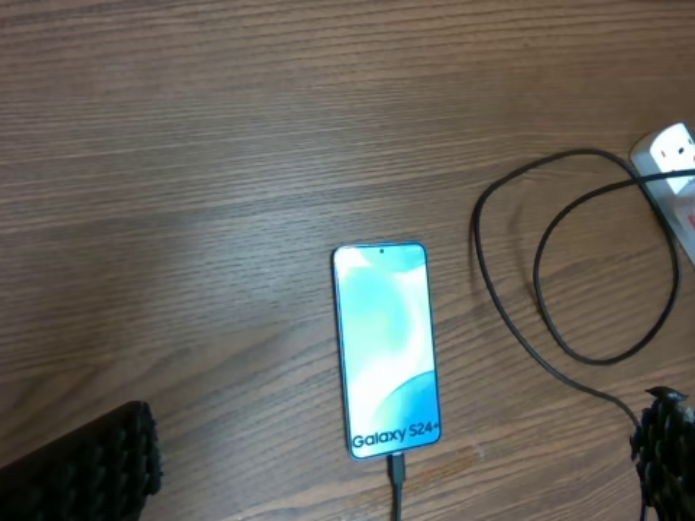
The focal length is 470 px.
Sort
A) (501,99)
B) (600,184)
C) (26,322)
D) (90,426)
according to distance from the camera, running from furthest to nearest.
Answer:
(600,184) > (501,99) > (26,322) > (90,426)

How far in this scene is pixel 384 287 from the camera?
35.8 centimetres

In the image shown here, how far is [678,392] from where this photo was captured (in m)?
0.45

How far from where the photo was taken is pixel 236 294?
1.105 ft

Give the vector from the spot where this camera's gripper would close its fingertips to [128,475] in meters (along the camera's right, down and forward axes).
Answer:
(-0.046, 0.005, -0.007)

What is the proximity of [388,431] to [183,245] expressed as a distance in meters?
0.20

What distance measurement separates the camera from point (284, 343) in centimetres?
34.4

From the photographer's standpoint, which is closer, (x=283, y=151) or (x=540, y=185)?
(x=283, y=151)

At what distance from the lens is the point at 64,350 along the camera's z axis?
306 mm

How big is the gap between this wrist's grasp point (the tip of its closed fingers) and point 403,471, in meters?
0.29

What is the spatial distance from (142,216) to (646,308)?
0.46m

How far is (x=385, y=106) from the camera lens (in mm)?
377

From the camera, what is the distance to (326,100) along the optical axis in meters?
0.36

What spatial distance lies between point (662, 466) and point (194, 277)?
298 mm

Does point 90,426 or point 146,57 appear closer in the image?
point 90,426

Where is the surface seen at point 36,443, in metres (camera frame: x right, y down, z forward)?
(-0.188, 0.111, 0.299)

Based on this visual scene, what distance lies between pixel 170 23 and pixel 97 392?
0.25m

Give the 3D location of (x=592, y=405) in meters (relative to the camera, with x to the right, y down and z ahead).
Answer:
(0.228, 0.135, 0.418)

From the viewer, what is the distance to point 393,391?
0.35 metres

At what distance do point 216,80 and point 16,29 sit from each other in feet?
0.39

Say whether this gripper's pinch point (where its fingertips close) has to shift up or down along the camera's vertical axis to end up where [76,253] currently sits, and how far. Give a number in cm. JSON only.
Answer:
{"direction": "up", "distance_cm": 3.8}

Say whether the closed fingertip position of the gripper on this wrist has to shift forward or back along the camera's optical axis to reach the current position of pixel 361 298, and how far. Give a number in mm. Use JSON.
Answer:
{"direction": "forward", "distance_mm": 258}

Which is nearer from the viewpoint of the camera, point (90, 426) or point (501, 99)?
point (90, 426)

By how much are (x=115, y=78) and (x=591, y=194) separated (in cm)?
40.5

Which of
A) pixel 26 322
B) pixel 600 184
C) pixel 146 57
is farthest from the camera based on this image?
pixel 600 184

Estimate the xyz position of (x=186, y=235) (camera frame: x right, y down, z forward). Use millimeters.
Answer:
(-109, -17, 330)

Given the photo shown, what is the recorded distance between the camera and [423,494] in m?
0.37
